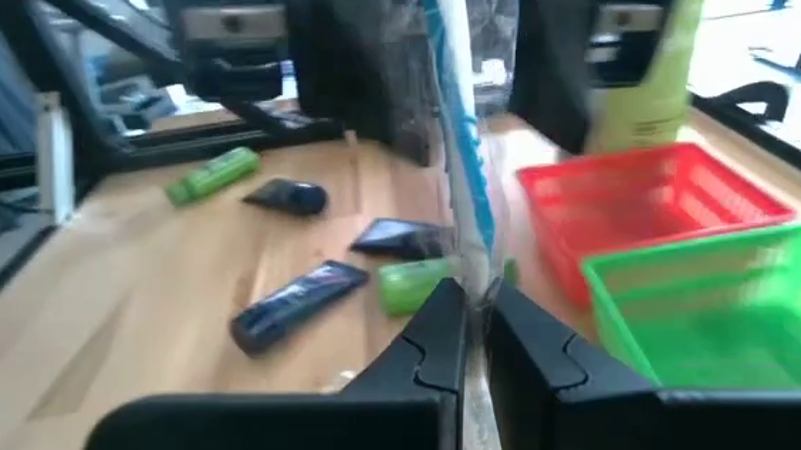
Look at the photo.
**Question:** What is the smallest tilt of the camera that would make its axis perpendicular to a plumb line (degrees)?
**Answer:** 35 degrees.

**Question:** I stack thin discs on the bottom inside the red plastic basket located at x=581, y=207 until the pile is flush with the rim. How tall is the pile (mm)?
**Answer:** 54 millimeters.

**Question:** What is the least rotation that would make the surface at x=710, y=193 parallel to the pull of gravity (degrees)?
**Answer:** 13 degrees.

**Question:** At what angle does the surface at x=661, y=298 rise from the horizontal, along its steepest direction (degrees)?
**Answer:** 77 degrees.

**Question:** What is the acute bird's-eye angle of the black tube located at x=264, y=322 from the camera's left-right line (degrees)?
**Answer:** 57 degrees.

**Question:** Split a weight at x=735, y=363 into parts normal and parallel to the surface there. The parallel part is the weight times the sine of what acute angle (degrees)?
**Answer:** 0 degrees.

